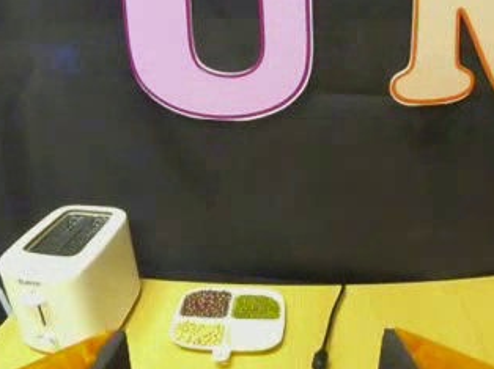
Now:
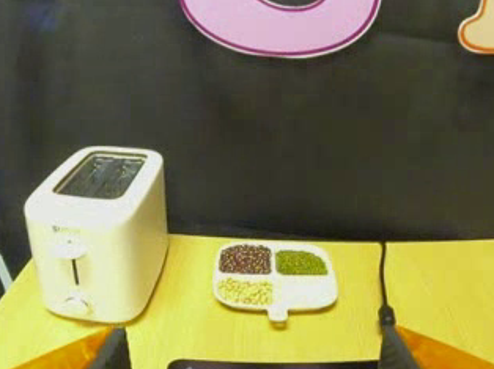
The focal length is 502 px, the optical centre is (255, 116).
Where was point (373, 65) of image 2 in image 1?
[317, 121]
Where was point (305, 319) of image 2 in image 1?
[248, 359]
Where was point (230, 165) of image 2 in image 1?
[197, 217]
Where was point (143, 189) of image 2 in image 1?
[101, 245]
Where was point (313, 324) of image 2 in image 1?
[254, 364]
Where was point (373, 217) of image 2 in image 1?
[337, 260]
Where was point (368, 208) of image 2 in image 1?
[331, 252]
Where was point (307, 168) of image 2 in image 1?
[264, 219]
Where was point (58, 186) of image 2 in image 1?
[30, 244]
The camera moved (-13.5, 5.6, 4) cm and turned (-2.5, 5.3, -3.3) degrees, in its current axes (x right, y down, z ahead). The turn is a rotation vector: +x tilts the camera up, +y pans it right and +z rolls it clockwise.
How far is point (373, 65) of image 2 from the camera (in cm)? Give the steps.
Same point in image 1: (317, 121)
Lens distortion: too large to triangulate
Depth ≈ 62.8 cm
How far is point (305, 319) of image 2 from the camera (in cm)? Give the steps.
Same point in image 1: (248, 359)
Lens distortion: too large to triangulate
Depth ≈ 54.7 cm
